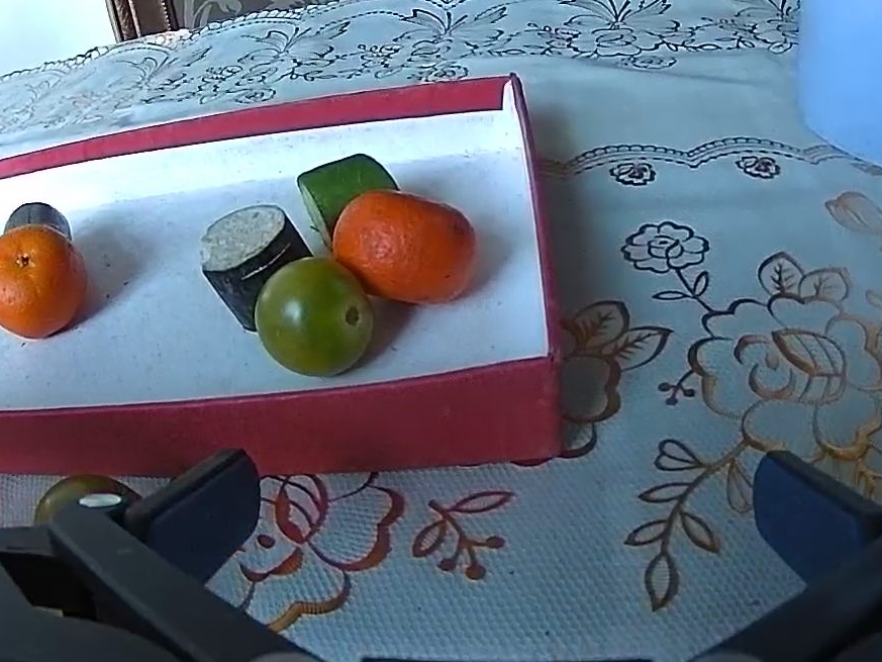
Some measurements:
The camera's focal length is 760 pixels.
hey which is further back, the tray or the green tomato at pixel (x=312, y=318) The green tomato sits farther back.
